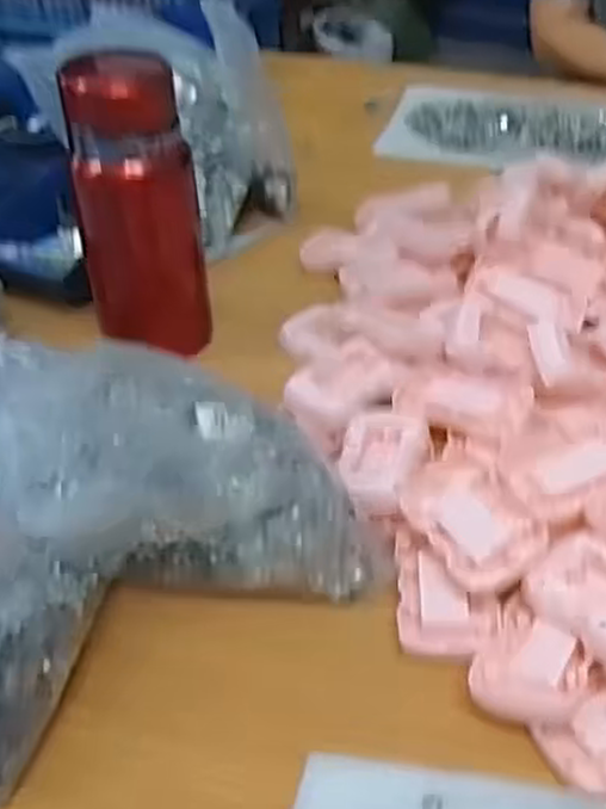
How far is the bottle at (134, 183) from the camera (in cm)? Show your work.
Opposite edges: (117, 49), (159, 349)
Physical span ≈ 21.4 cm
Span in the image = √((159 − 117)² + (349 − 49)²) = 303 px
Focal length ≈ 920 px
Distance from the camera = focal length × physical span / span in the image = 920 × 21.4 / 303 = 65.0 cm
